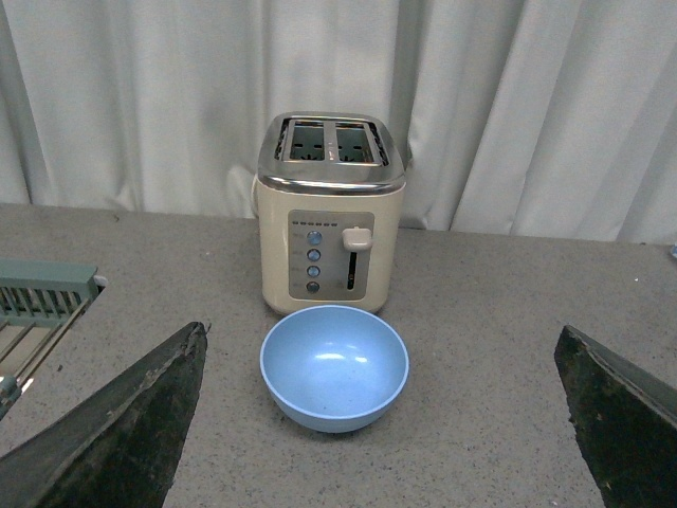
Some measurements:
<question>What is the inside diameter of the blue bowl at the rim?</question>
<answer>Approximately 130 millimetres</answer>
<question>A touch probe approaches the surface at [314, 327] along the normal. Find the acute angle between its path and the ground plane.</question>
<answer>Approximately 16°</answer>
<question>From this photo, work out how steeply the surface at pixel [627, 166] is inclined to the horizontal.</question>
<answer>Approximately 89°</answer>
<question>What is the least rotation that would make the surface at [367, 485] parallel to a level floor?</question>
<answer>Approximately 0°</answer>
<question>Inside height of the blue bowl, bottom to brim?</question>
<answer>Approximately 57 millimetres</answer>
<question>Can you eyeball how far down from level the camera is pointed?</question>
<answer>Approximately 32°</answer>
